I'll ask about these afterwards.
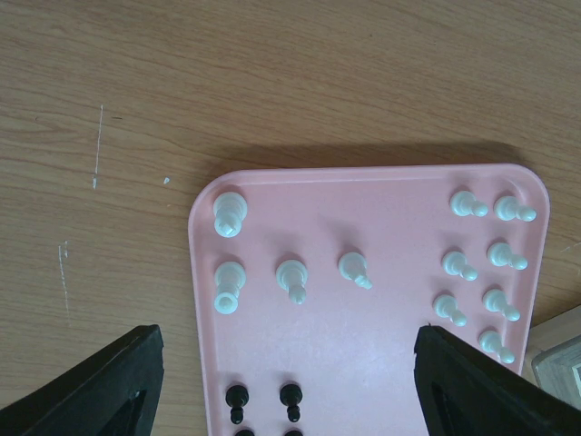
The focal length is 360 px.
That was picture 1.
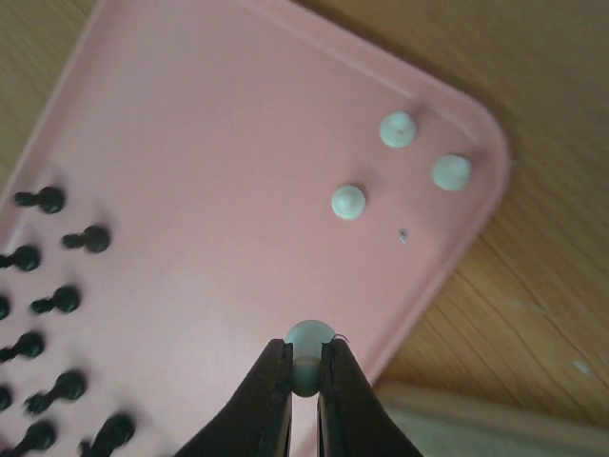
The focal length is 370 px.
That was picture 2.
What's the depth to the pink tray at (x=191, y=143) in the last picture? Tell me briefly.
Maybe 19.6 cm.
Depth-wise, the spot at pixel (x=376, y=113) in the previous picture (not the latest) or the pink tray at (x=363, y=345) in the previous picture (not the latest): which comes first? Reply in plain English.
The spot at pixel (x=376, y=113) in the previous picture (not the latest), it seems.
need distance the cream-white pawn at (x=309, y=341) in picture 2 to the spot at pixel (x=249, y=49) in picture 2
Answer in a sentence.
I get 15.2 cm.
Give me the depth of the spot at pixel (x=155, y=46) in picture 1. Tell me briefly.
Approximately 18.7 cm.
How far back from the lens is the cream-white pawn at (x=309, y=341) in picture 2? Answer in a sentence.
The cream-white pawn at (x=309, y=341) in picture 2 sits about 10.2 cm away.
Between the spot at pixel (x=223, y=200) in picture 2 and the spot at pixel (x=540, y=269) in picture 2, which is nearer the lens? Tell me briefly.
Should be the spot at pixel (x=540, y=269) in picture 2.
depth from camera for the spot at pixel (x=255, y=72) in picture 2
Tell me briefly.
18.8 cm.
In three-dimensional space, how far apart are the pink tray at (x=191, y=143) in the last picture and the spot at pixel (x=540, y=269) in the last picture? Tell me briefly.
Just about 17.9 cm.
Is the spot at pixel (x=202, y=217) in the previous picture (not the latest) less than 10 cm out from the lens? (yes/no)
No
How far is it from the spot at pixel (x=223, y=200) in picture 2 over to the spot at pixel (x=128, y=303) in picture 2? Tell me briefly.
Straight line: 8.0 cm.
